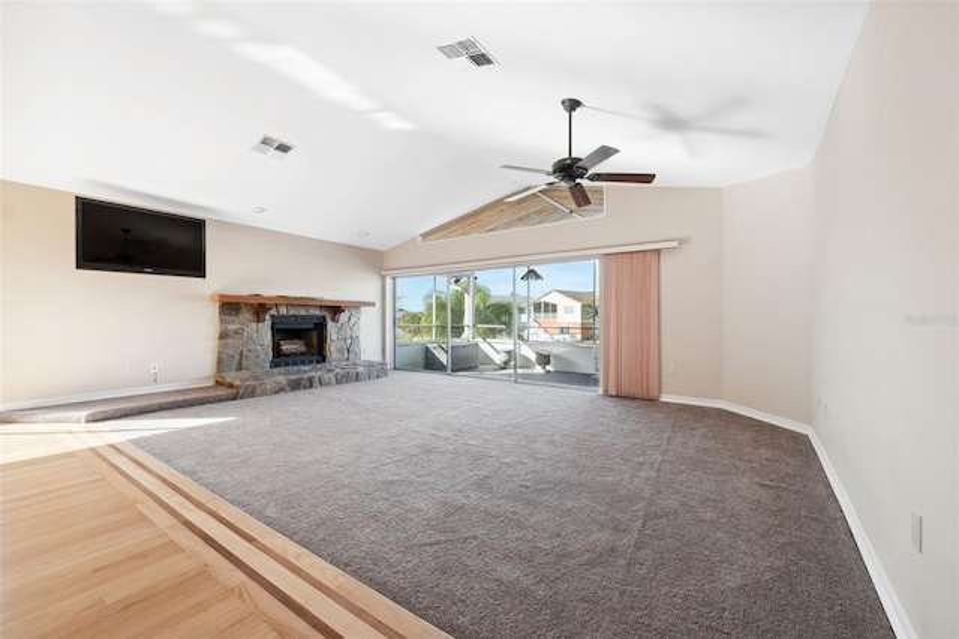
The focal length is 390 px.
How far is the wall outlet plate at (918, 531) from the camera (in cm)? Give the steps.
Endpoints: (918, 514), (917, 552)
Real span ≈ 13.7 cm
Span in pixels = √((918 − 917)² + (552 − 514)²) = 38 px
Depth = focal length × real span / span in pixels = 390 × 13.7 / 38 = 140.6 cm
